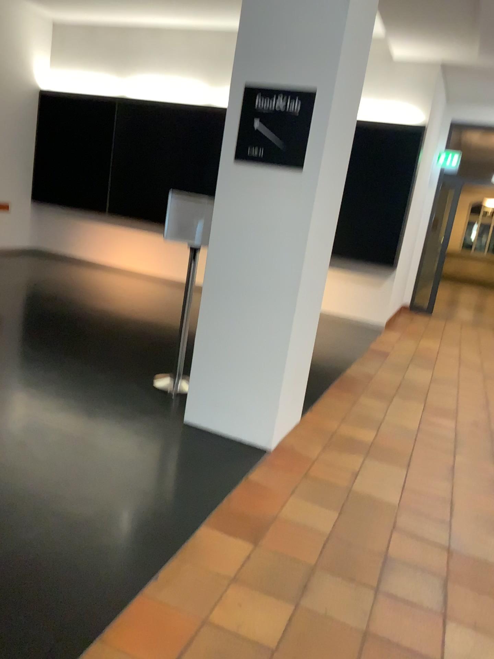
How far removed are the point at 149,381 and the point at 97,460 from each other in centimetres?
120

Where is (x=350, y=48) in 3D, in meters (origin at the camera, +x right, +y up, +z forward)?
(0.53, 1.39, 2.80)

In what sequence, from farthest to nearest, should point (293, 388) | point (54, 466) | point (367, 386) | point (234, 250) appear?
point (367, 386), point (293, 388), point (234, 250), point (54, 466)

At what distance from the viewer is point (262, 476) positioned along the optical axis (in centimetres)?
274

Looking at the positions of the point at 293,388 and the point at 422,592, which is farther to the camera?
the point at 293,388

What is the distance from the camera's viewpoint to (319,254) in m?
3.07

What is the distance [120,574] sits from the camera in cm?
192

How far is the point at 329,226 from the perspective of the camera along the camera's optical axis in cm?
325

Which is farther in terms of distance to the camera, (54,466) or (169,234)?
(169,234)

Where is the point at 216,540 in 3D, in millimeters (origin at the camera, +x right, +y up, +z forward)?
(-120, -873, 2193)

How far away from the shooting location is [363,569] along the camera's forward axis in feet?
7.04

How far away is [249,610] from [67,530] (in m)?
0.76

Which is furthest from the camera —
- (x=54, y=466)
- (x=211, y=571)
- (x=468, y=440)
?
(x=468, y=440)

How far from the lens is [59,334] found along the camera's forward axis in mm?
4430

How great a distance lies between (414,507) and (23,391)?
90.6 inches

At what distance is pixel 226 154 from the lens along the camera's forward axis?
119 inches

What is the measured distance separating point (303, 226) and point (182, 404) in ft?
4.51

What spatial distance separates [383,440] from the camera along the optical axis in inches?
134

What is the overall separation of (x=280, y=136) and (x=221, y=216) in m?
0.54

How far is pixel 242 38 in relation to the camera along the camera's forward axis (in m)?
2.90

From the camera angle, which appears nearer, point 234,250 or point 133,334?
point 234,250

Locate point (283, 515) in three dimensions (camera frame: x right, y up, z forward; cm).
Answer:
(16, -85, 243)

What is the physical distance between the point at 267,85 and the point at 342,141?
552 millimetres
